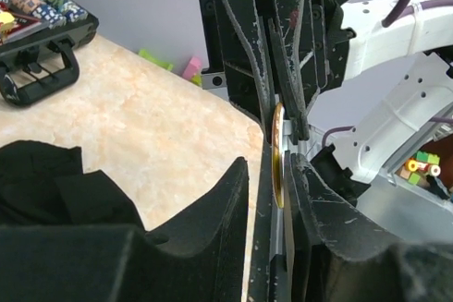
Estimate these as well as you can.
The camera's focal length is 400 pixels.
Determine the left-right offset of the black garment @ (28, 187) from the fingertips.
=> 25.0 centimeters left
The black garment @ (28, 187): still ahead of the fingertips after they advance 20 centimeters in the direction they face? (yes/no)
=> No
